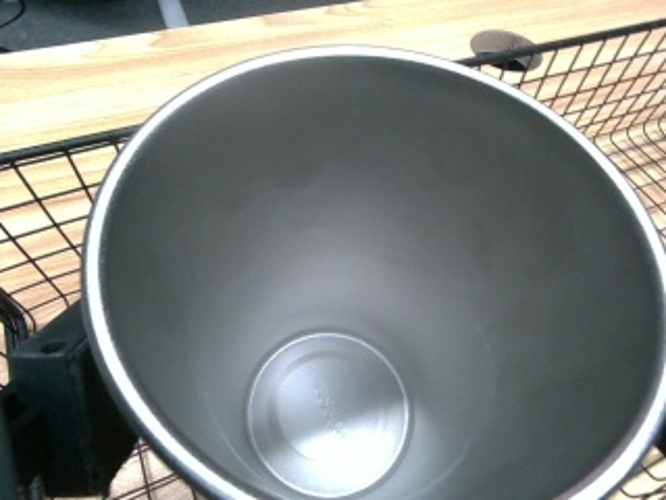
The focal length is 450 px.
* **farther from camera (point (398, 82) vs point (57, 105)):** point (57, 105)
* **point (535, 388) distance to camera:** 7.8 centimeters
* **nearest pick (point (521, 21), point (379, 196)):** point (379, 196)
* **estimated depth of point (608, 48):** 32.1 centimeters
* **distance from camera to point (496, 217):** 9.4 centimeters
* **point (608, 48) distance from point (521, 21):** 6.5 centimeters
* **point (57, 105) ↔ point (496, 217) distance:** 24.4 centimeters
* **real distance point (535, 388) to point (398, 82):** 6.2 centimeters
